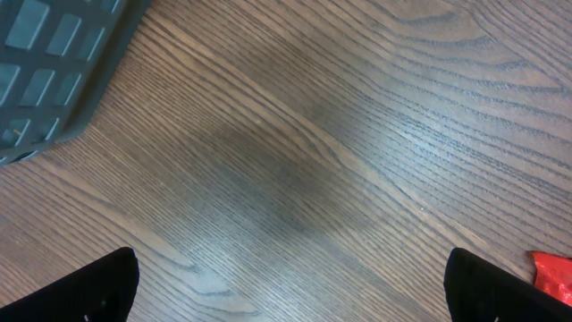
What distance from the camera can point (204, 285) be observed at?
0.855 feet

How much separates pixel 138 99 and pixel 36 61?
0.284 ft

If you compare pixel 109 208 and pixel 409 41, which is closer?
pixel 409 41

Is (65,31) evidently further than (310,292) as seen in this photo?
No

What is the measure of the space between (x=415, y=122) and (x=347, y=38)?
0.273 ft

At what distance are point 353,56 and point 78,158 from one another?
0.831ft

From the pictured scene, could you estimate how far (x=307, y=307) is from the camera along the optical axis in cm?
25.2

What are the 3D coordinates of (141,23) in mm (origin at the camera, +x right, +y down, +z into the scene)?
(-120, -113, 235)

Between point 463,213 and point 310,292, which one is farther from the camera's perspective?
point 310,292

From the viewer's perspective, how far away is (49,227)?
0.272 metres

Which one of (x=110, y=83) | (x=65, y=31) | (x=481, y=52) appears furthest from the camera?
(x=110, y=83)

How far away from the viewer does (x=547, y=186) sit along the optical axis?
217mm

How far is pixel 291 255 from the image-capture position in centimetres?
24.7

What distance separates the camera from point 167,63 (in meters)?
0.237

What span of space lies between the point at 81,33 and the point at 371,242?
0.251m

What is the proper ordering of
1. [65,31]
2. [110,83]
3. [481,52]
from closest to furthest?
[65,31]
[481,52]
[110,83]

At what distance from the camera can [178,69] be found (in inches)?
9.34

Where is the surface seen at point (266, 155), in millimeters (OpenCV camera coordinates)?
(-18, -6, 238)

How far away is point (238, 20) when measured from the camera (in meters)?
0.227

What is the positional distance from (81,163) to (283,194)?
7.26 inches

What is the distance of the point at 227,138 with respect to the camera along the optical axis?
240 mm

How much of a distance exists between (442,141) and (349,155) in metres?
0.072

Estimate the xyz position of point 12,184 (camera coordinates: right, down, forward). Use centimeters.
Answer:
(-25.8, 2.1, 27.0)
